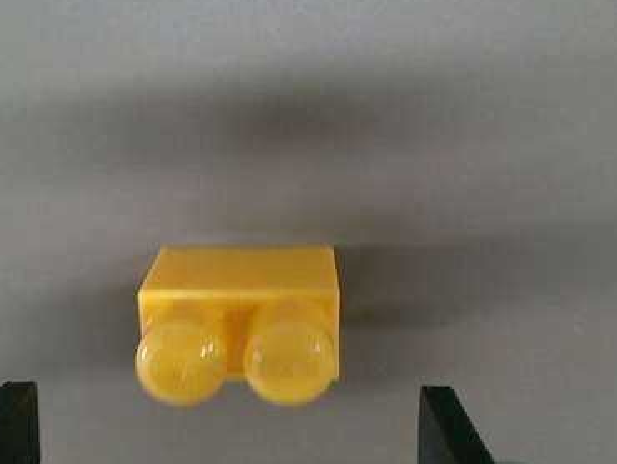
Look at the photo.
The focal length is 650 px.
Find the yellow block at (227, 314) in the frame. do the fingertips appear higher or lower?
lower
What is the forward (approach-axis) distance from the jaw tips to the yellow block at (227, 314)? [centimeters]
3.7
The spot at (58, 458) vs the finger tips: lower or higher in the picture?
lower
